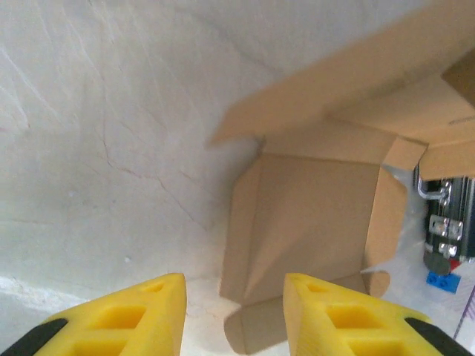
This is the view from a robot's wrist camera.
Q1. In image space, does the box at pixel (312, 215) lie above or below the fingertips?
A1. above

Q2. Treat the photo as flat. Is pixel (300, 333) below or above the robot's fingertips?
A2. below

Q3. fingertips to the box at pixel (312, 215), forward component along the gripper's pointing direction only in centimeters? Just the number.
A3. 18.6

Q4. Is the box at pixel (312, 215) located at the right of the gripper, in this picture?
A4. yes

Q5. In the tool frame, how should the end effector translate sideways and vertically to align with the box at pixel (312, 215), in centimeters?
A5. right by 8.1, down by 9.4

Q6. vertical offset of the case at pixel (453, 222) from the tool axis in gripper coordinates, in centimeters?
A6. down by 15.9

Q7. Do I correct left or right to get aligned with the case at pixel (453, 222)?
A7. right

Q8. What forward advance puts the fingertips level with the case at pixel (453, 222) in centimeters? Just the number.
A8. 26.6

